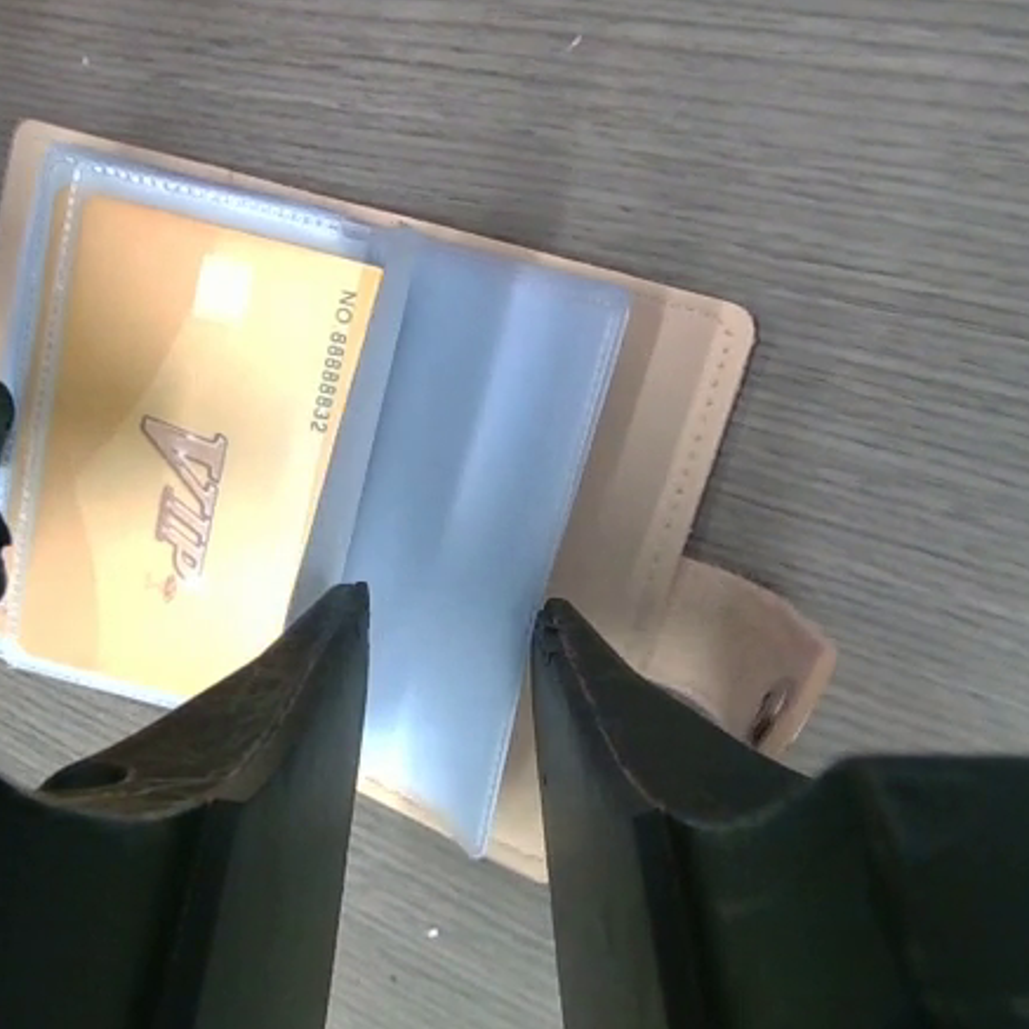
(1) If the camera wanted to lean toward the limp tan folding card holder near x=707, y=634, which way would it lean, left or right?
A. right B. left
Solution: A. right
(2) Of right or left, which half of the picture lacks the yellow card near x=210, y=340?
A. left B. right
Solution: B. right
